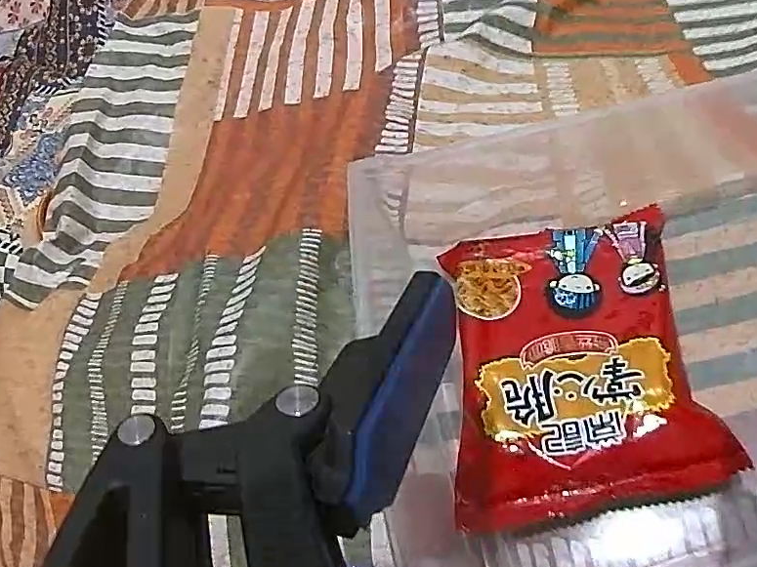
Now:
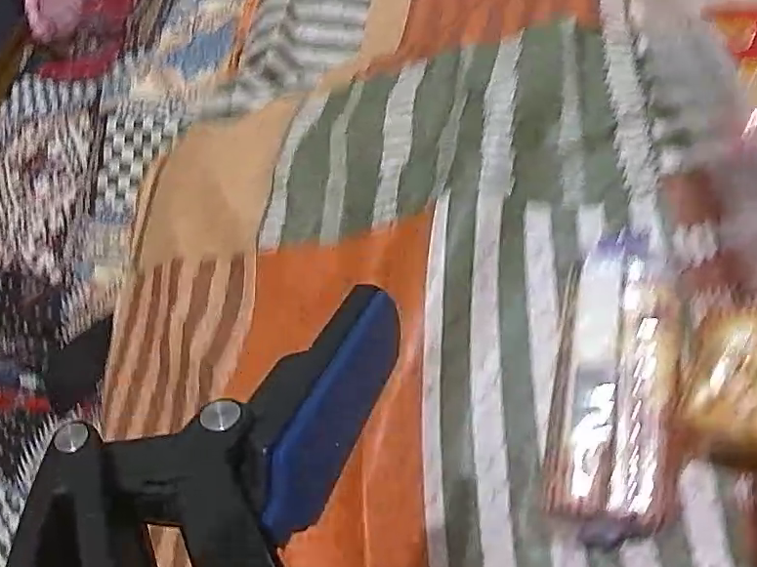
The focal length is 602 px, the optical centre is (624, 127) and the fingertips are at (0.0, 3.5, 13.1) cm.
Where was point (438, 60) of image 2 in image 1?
[184, 275]
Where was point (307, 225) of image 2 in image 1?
[80, 474]
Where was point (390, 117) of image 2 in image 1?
[137, 352]
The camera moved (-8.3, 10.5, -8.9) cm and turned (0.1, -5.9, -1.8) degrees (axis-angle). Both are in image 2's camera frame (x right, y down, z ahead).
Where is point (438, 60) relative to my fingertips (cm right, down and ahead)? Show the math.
Same point in image 1: (184, 275)
Lens distortion: too large to triangulate
Depth: about 33.8 cm
Right of the camera: about -10.9 cm
Down from the camera: about -4.0 cm
From the fingertips = (right, down, depth) - fingertips = (-10.9, -4.0, 33.8) - (0.0, 3.5, 13.1) = (-10.9, -7.5, 20.7) cm
Between the fingers? no
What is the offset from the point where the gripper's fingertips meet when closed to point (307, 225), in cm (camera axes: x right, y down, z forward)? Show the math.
Same point in image 1: (80, 474)
Lens distortion: too large to triangulate
Depth: about 26.8 cm
Right of the camera: about -15.9 cm
Down from the camera: about 4.9 cm
From the fingertips = (right, down, depth) - fingertips = (-15.9, 4.9, 26.8) - (0.0, 3.5, 13.1) = (-15.9, 1.4, 13.7) cm
Between the fingers? no
